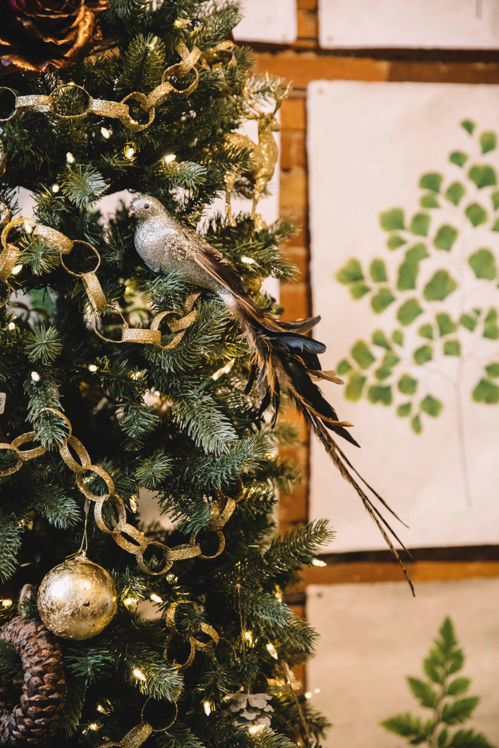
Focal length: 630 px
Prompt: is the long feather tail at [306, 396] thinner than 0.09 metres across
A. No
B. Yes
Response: B

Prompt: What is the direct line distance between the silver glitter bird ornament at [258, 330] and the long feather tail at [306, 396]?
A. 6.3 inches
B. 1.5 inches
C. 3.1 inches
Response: C

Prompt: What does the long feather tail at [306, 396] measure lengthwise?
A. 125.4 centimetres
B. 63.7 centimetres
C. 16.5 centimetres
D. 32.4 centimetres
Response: D

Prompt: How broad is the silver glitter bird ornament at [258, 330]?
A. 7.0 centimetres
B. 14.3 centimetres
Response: A

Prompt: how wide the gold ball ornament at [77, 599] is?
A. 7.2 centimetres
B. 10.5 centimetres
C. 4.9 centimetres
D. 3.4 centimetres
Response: A

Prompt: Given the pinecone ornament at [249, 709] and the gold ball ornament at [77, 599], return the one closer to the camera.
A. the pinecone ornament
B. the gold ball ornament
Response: B

